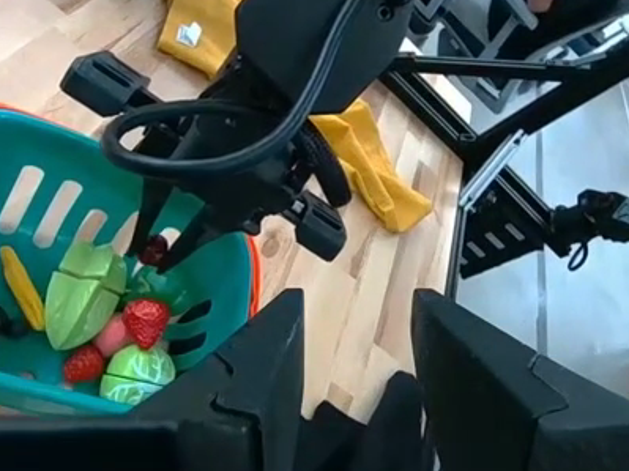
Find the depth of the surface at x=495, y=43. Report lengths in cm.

197.9 centimetres.

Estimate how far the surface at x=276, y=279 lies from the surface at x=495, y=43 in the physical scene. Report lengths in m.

1.827 metres.

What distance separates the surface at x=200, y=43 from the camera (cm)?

56.4 centimetres.

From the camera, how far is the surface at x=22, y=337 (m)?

0.355 metres.

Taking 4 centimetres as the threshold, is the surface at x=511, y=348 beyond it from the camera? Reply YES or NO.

YES.

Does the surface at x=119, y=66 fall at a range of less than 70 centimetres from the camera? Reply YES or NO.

YES.

